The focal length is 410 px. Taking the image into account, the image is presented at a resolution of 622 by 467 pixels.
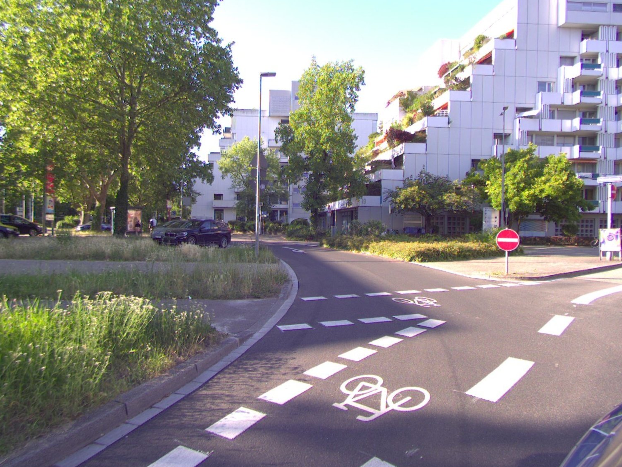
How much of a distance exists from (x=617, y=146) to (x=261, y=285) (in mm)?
51400

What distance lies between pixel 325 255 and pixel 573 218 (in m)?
30.7

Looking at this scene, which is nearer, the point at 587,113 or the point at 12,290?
the point at 12,290

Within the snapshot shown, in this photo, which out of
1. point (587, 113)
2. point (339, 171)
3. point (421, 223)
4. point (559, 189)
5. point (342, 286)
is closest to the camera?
point (342, 286)

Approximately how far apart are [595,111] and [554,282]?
1848 inches

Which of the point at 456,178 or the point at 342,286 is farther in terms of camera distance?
the point at 456,178

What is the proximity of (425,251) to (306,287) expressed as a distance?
27.6 ft

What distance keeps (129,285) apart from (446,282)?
7184mm

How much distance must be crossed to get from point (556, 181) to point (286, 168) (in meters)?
22.6

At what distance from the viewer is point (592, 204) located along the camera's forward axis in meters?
38.0

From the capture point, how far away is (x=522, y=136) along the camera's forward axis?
45097 millimetres

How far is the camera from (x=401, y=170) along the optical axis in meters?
44.1

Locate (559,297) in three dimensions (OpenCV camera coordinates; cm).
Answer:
(481, 119, 855)

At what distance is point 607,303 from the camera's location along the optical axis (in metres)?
8.09

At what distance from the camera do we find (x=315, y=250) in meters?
21.5

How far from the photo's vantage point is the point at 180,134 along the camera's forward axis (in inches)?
965

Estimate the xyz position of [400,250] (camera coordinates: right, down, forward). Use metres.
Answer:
(3.65, 0.68, 17.41)

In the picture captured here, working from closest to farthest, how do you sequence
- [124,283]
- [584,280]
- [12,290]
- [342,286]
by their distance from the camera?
1. [12,290]
2. [124,283]
3. [342,286]
4. [584,280]

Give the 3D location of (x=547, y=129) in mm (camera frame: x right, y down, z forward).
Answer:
(25115, -10701, 46385)

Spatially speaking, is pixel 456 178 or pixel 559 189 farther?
pixel 456 178

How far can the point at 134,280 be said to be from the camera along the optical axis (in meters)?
8.19

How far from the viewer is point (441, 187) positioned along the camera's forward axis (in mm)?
38855

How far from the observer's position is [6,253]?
1340cm
